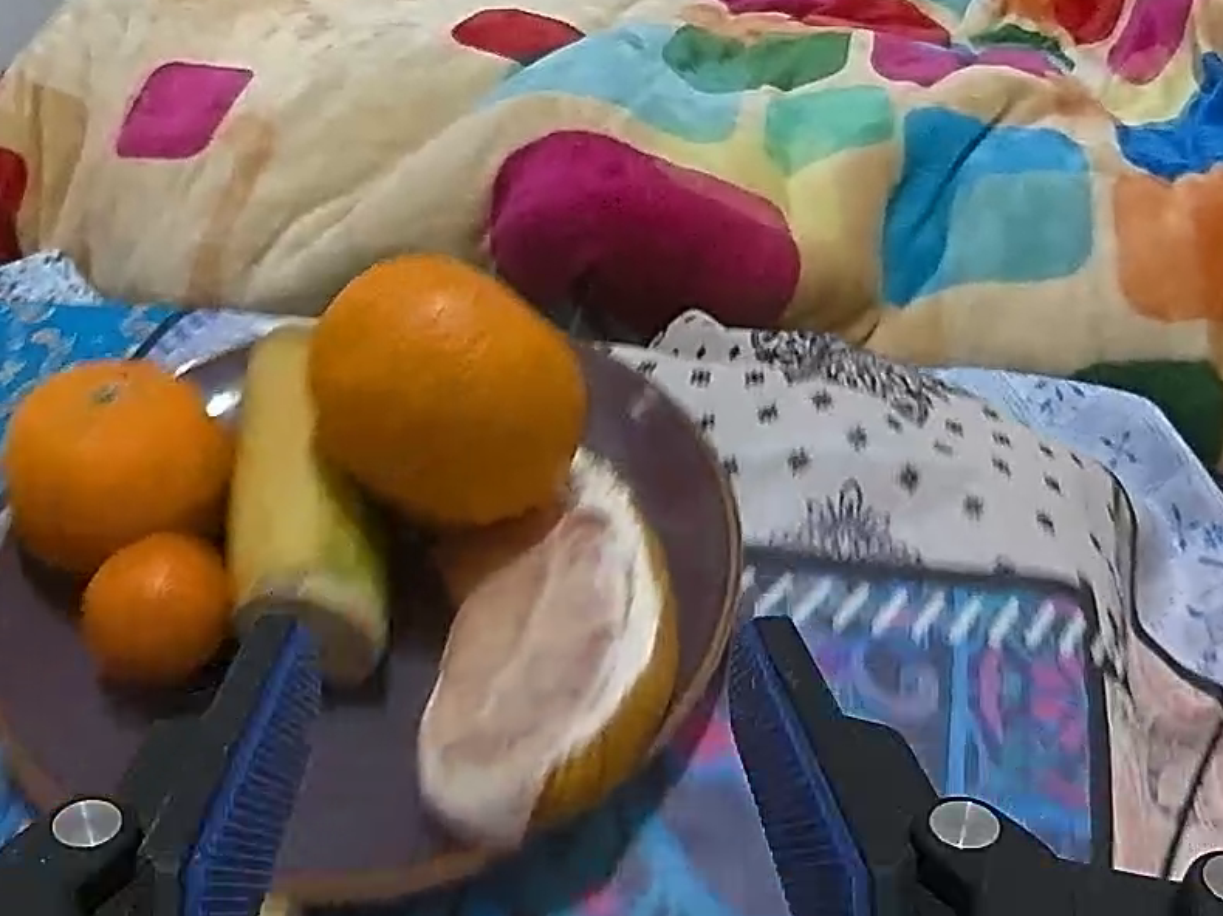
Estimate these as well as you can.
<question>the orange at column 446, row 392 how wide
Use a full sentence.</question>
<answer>The physical width of the orange at column 446, row 392 comes out to 0.065 m.</answer>
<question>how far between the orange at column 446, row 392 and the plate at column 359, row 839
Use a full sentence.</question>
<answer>The estimated distance from the plate at column 359, row 839 to the orange at column 446, row 392 is 0.093 m.</answer>
